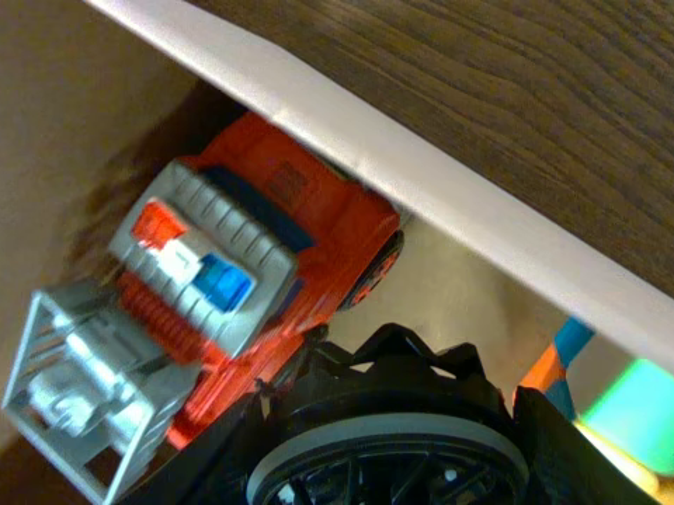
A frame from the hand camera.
depth at point <157, 233>	10.2 centimetres
foreground pick, point <493, 338> vs point <96, 397>	Point <96, 397>
range delta point <204, 197> minus point <400, 406>	2.5 centimetres
straight-line distance point <204, 197> to point <493, 338>	10.6 centimetres
